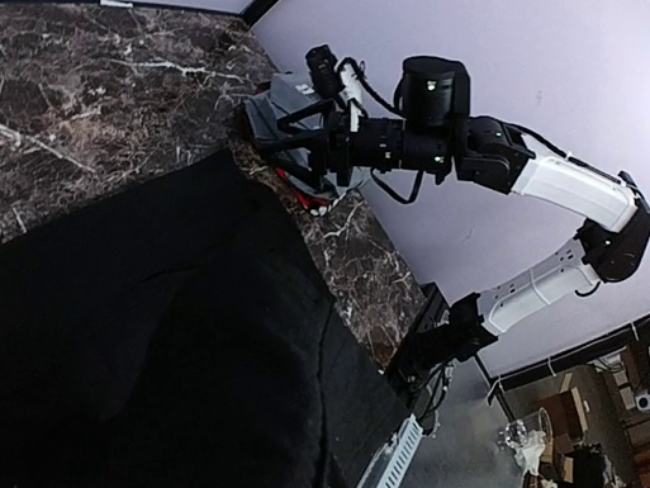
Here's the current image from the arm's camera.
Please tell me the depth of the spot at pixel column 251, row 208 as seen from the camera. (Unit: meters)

About 0.559m

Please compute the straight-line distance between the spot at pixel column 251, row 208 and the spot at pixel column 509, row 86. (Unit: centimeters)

About 53.6cm

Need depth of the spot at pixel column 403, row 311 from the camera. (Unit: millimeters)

About 772mm

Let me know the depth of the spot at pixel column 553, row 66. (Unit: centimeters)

About 68.1cm

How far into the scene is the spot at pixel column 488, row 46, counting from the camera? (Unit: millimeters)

About 722mm

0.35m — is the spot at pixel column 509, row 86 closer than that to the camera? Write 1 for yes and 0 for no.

0

